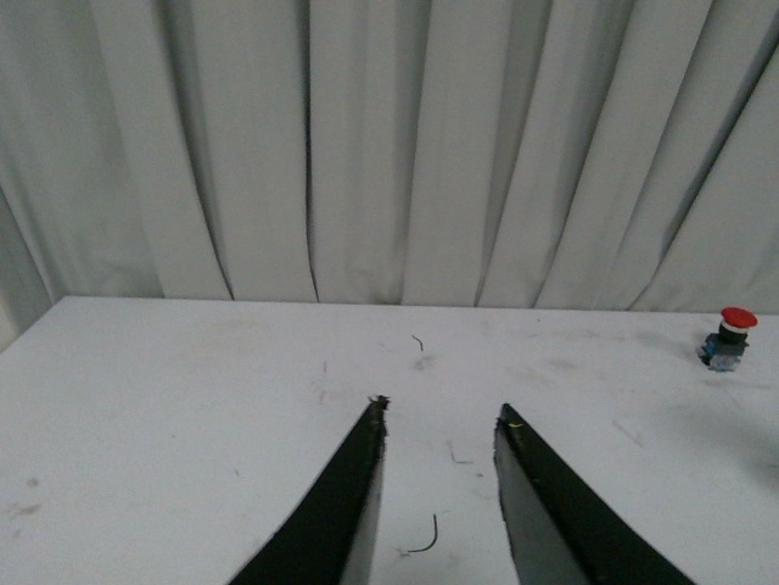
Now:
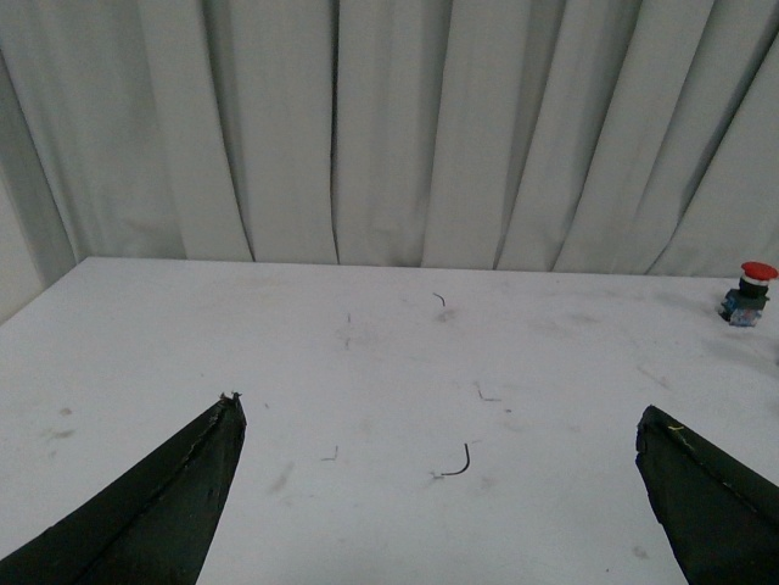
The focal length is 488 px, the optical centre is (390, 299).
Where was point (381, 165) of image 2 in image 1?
[357, 209]
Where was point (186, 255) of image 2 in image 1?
[163, 293]
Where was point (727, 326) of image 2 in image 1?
[706, 370]
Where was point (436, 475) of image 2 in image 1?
[403, 553]
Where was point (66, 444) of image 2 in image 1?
[30, 521]
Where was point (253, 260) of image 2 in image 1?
[232, 298]
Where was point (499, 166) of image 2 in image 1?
[477, 210]
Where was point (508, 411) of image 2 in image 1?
[479, 475]
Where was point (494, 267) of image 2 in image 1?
[475, 304]
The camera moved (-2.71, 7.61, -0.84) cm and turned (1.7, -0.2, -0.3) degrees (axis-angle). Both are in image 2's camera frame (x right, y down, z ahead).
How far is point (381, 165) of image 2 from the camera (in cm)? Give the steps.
Match in image 1: (357, 209)
Lens distortion: small
Corrected for the turn = (357, 209) rotated by (-1.7, 0.2, 0.3) degrees = (359, 224)
Disparity in y = 224 - 165 = 59 px
Pixels from centre = 224 - 299 = -75 px
Depth = (focal length * move down - pixels from centre * move ahead) / disparity = (488 * 7.61 - (-75) * (-0.84)) / 59 = (3713.68 - 63) / 59 = 3650.68 / 59 = 61.9 cm
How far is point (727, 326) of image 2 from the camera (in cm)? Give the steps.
Match in image 1: (706, 370)
Lens distortion: small
Corrected for the turn = (706, 370) rotated by (-1.7, 0.2, 0.3) degrees = (710, 387)
Disparity in y = 387 - 326 = 61 px
Pixels from centre = 387 - 299 = 88 px
Depth = (focal length * move down - pixels from centre * move ahead) / disparity = (488 * 7.61 - 88 * (-0.84)) / 61 = (3713.68 - (-73.92)) / 61 = 3787.6 / 61 = 62.1 cm
